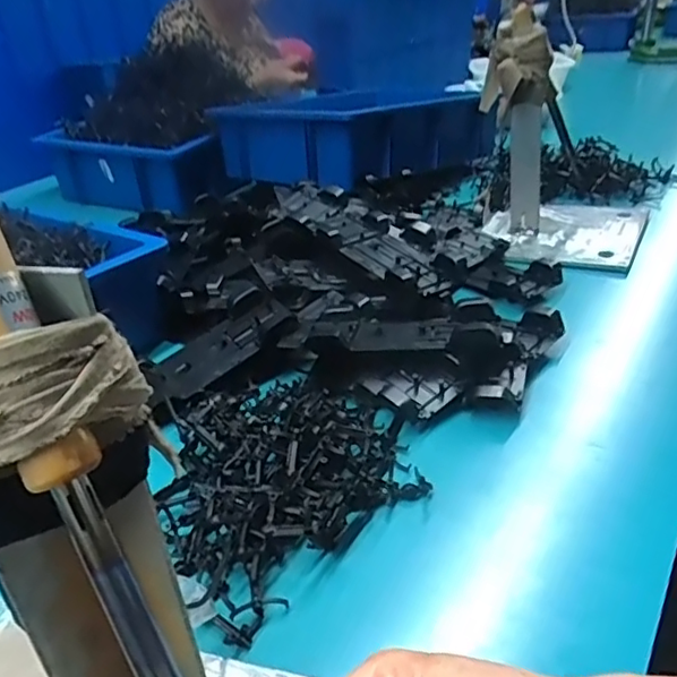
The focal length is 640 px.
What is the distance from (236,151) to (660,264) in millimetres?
632

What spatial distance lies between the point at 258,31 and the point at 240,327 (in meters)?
1.243

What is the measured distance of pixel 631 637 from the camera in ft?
1.108

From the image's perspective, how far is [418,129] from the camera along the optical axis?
103.8cm

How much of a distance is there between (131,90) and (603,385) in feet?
2.760

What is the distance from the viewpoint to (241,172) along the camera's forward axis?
1.014 meters

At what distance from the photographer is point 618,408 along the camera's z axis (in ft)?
1.737

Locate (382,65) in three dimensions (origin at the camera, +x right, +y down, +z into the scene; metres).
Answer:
(0.091, -0.568, 1.342)

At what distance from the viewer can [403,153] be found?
108.4 centimetres

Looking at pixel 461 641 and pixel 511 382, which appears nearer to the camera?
pixel 461 641

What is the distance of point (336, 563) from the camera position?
417 mm

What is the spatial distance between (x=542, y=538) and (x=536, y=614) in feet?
0.199

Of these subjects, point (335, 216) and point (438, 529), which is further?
point (335, 216)

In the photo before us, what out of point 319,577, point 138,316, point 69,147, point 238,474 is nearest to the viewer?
point 319,577

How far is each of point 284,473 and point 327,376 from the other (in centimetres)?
16.7

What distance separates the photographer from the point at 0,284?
0.626 feet

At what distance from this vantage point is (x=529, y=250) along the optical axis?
0.798 meters

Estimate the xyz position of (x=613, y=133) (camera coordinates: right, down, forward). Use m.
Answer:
(0.735, -0.550, 1.731)

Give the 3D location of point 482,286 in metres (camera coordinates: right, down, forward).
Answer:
(0.160, -0.057, 0.716)

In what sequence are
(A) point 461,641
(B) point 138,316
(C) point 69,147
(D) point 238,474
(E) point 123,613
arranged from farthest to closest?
1. (C) point 69,147
2. (B) point 138,316
3. (D) point 238,474
4. (A) point 461,641
5. (E) point 123,613

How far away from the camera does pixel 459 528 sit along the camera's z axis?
43.6 cm

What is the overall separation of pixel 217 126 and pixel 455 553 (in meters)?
0.820

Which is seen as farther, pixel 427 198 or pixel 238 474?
pixel 427 198
